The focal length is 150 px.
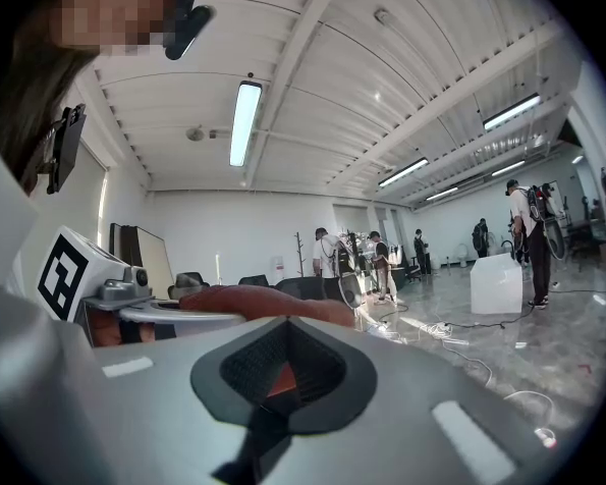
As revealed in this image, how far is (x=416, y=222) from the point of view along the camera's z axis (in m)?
4.898

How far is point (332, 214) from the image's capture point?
3.846 m

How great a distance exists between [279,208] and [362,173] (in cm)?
207.9

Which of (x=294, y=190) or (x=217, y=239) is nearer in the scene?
(x=217, y=239)

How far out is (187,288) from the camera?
160.6 cm

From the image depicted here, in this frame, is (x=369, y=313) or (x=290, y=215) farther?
(x=290, y=215)

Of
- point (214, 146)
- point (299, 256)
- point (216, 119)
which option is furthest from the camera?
point (299, 256)

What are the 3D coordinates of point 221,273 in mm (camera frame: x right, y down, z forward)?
(-1454, 562, 2532)

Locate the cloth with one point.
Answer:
(267, 304)

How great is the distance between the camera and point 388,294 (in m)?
3.120

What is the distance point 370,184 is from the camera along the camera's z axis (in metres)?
3.944

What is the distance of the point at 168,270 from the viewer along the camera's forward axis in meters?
2.076

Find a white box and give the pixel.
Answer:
(499, 282)

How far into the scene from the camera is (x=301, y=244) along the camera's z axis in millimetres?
3274

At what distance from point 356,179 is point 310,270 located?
8.111ft

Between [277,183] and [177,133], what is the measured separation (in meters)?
2.108

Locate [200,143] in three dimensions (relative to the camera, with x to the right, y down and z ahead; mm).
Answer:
(-1455, -1427, 1715)

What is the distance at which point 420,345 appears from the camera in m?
1.305

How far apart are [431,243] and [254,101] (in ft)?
19.277
